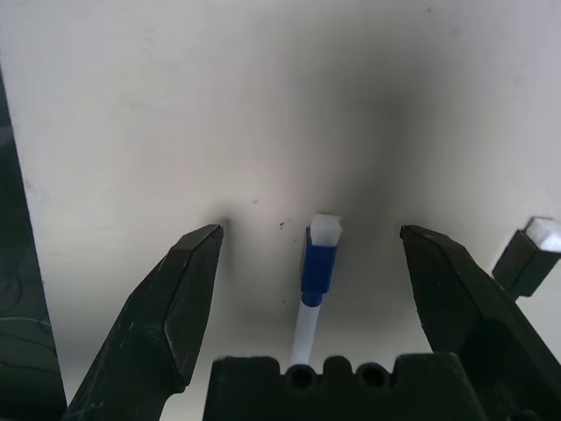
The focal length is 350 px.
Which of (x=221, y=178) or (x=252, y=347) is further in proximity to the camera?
(x=252, y=347)

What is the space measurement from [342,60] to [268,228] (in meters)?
0.065

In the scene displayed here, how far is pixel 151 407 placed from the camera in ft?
0.245

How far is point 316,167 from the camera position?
0.119 m

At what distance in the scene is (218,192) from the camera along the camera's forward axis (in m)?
0.127

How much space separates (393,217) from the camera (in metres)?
0.127

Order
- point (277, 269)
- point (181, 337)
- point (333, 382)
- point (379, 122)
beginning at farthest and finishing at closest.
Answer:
point (277, 269), point (379, 122), point (181, 337), point (333, 382)

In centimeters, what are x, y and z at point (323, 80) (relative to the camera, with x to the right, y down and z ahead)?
(1.4, -3.9, 10.4)

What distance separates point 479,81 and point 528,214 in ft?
0.177

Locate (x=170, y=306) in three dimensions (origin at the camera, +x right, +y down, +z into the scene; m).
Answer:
(-0.024, 0.022, 0.078)

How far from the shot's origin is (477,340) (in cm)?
8.0

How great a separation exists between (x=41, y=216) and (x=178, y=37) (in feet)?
0.302

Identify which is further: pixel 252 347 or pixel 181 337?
pixel 252 347

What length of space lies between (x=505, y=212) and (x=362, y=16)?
84 mm

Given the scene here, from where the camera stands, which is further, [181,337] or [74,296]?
[74,296]

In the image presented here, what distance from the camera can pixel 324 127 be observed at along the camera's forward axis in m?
0.111

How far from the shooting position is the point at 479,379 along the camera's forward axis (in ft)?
0.261

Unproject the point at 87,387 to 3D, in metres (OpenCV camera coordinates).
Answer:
(-0.035, 0.032, 0.062)

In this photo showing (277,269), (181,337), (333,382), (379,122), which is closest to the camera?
(333,382)

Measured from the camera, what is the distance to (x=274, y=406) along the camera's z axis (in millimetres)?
56

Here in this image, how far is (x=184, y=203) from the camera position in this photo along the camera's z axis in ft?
0.428

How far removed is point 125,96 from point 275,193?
0.195 feet

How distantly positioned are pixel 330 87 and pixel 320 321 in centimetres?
10.3
